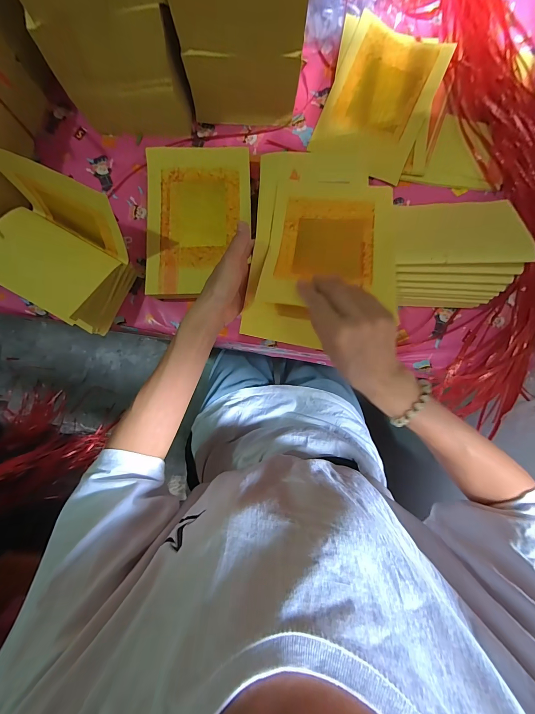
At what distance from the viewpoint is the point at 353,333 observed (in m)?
0.281

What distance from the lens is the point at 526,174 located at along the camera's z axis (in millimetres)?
436

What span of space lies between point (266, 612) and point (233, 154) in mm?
543

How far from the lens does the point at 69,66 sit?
1.220 feet

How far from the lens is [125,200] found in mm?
474

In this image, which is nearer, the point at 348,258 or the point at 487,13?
the point at 348,258

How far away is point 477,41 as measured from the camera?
461mm

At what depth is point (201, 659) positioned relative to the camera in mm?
163

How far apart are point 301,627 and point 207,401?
493 millimetres

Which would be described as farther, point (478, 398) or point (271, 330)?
point (478, 398)

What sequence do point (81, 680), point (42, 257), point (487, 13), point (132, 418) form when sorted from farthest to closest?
point (487, 13) → point (42, 257) → point (132, 418) → point (81, 680)

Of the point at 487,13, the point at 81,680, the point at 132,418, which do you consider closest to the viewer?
the point at 81,680

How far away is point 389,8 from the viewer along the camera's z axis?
1.565 feet

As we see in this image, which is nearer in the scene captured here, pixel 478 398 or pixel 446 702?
pixel 446 702

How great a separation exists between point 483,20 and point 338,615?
814mm

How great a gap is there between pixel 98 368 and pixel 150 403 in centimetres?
106.1

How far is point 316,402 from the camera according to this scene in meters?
0.606

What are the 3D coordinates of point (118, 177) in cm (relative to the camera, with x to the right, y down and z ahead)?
(-24.8, -29.9, 47.5)

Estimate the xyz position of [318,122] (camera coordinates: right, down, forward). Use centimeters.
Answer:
(8.5, -39.3, 47.8)

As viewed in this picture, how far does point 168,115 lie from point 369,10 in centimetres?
36.3

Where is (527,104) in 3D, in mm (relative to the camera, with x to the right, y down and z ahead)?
(409, -397, 450)

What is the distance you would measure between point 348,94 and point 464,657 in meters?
0.685

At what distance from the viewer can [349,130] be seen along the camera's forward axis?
473 mm
